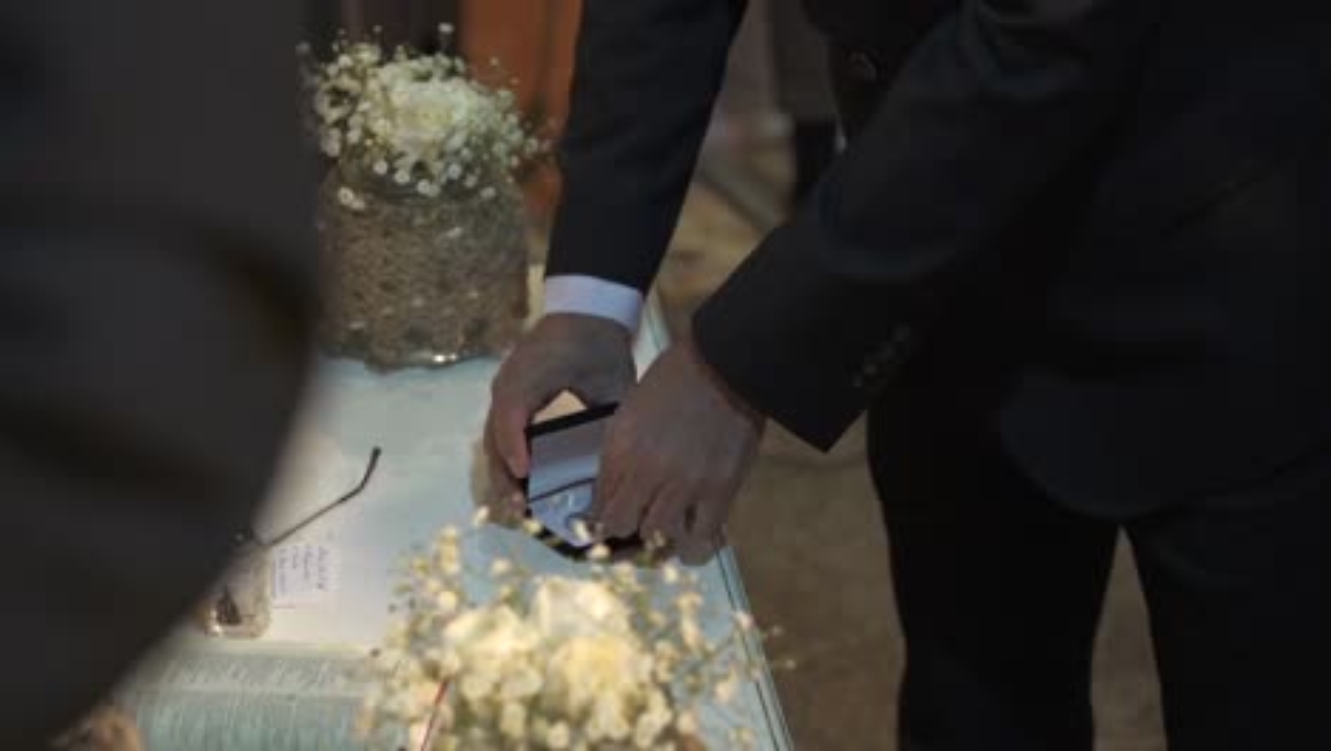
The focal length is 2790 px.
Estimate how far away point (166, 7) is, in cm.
103.9
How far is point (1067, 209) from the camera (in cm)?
170.4
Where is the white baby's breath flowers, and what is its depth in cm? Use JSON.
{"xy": [413, 120], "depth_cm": 197.3}
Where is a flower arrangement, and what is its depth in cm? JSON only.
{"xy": [419, 206], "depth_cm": 197.1}
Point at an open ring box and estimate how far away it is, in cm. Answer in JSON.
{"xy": [570, 482], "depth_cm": 183.8}
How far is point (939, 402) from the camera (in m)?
1.899
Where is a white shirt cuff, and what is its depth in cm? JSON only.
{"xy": [595, 300], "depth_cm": 189.7}
